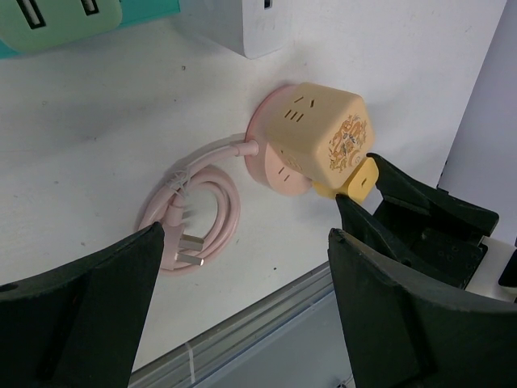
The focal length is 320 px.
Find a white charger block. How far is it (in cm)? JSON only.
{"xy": [252, 27], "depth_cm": 14.4}
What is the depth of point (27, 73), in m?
0.165
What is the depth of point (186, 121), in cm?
23.6
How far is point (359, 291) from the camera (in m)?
0.105
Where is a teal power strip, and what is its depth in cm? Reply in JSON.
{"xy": [137, 11], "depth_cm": 15.9}
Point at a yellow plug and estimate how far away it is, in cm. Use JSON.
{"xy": [359, 183], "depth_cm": 26.9}
